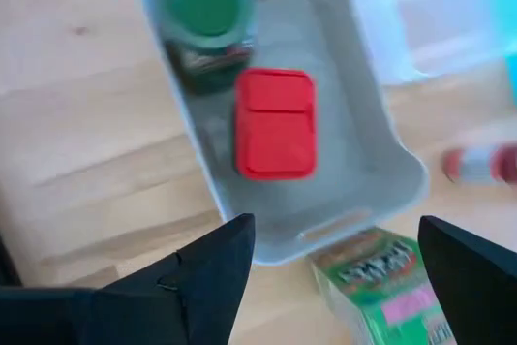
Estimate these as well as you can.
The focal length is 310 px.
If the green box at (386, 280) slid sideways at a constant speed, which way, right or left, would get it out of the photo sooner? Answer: right
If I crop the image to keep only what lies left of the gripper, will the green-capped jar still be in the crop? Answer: yes
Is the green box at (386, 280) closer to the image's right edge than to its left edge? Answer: yes
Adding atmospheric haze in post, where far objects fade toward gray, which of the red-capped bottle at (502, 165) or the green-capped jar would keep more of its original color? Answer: the green-capped jar
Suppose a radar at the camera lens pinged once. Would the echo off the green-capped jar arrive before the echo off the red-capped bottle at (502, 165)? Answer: yes
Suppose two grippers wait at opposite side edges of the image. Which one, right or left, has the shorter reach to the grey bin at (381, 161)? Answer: right
